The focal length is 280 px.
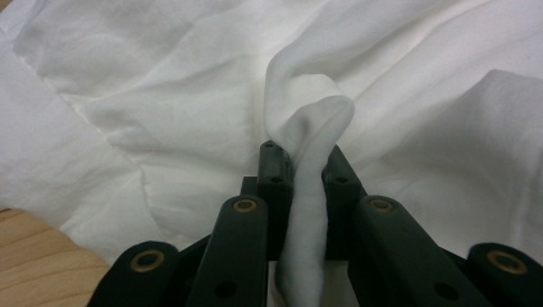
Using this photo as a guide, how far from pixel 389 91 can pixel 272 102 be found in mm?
62

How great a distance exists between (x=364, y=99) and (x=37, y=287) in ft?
0.571

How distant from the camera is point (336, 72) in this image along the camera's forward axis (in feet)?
0.485

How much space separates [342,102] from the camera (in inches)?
5.05

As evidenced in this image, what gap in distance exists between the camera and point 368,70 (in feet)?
0.490

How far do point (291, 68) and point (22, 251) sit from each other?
15.4 centimetres

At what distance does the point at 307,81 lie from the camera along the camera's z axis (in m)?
0.145

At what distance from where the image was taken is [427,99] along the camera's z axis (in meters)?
0.137

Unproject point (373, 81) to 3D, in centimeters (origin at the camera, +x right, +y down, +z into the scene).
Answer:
(5.5, -3.9, 14.9)

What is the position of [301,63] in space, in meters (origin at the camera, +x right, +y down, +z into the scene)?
(0.015, -0.046, 0.142)

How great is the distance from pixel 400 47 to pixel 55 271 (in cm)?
20.0

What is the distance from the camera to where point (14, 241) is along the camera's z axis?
0.404 feet

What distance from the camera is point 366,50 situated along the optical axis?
145 millimetres

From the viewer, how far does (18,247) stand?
0.129m

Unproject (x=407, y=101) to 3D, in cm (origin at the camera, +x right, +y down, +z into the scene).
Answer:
(6.8, -2.6, 13.9)

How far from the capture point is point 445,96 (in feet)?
0.440
